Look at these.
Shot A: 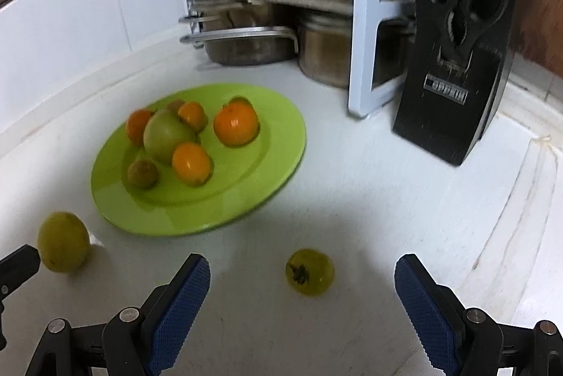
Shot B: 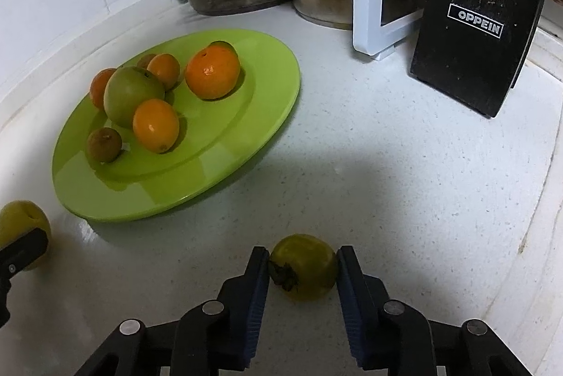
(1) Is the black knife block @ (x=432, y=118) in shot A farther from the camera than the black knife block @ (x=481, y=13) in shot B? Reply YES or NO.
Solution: YES.
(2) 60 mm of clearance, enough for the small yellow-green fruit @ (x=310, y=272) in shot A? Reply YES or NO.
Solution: YES.
